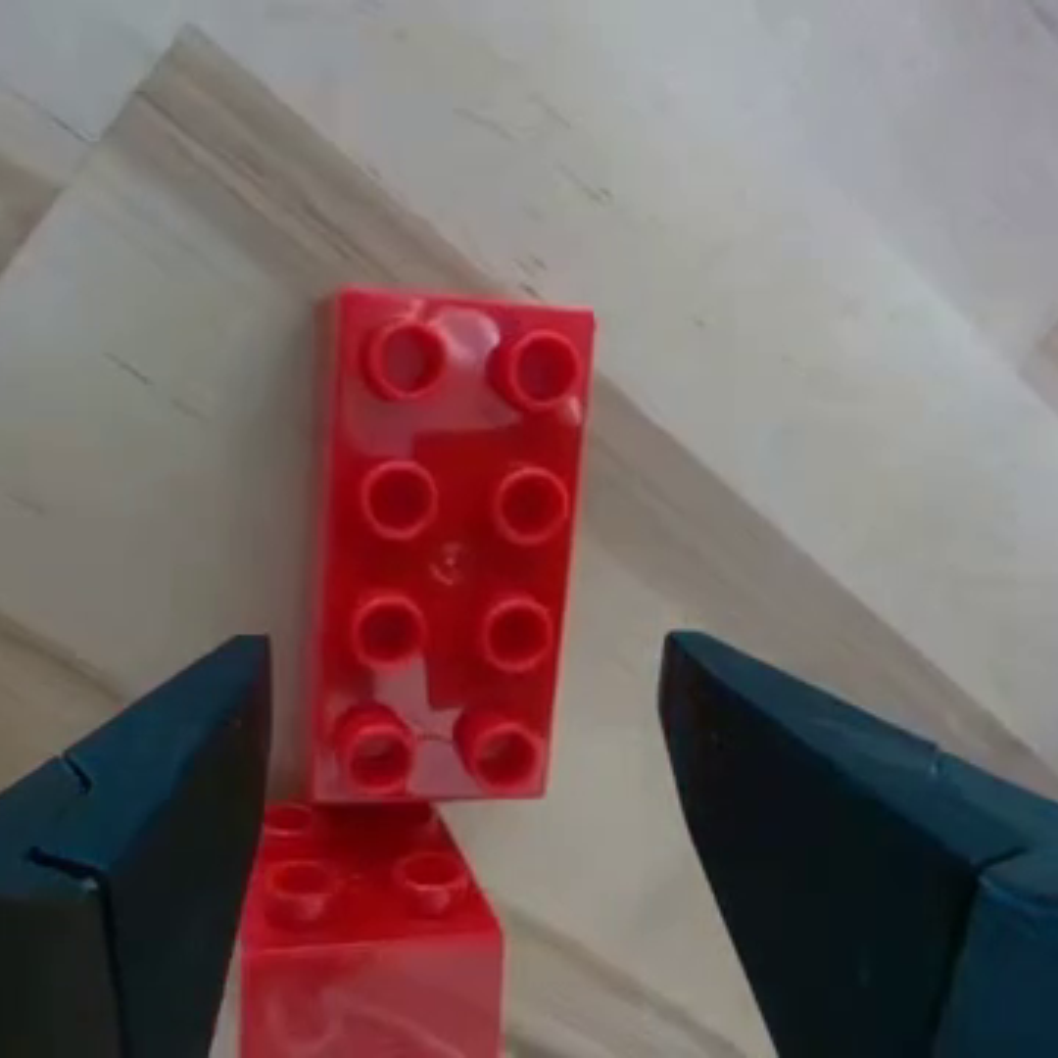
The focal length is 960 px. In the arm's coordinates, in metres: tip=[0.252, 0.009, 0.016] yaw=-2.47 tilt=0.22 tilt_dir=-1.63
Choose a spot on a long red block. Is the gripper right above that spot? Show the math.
Long red block: pixel (451, 545)
Going straight down, the gripper lands at: (473, 654)
Gap right in the picture: about -0.003 m
Gap up in the picture: about 0.014 m
Picture right, in the arm's axes = (cos(yaw), sin(yaw)) = (cos(-2.47), sin(-2.47)) = (-0.783, -0.622)
Picture up, in the arm's axes = (-sin(yaw), cos(yaw)) = (0.622, -0.783)
Move = gap right * picture right + gap up * picture up = -0.003 * (-0.783, -0.622) + 0.014 * (0.622, -0.783) = (0.011, -0.009) m
New position = tip + move = (0.252, 0.009) + (0.011, -0.009) = (0.263, 0.000) m
Distance to move = sqrt(0.011^2 + (-0.009)^2) = 0.014 m
Lined up (within 0.02 m)? 0.014 < 0.02, so yes
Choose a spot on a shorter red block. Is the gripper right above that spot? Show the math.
Shorter red block: pixel (371, 941)
Going straight down, the gripper lands at: (473, 654)
Gap right in the picture: about -0.014 m
Gap up in the picture: about -0.031 m
Picture right, in the arm's axes = (cos(yaw), sin(yaw)) = (cos(-2.47), sin(-2.47)) = (-0.783, -0.622)
Picture up, in the arm's axes = (-sin(yaw), cos(yaw)) = (0.622, -0.783)
Move = gap right * picture right + gap up * picture up = -0.014 * (-0.783, -0.622) + (-0.031) * (0.622, -0.783) = (-0.008, 0.033) m
New position = tip + move = (0.252, 0.009) + (-0.008, 0.033) = (0.244, 0.042) m
Distance to move = sqrt((-0.008)^2 + 0.033^2) = 0.034 m
Lined up (within 0.02 m)? 0.034 >= 0.02, so no
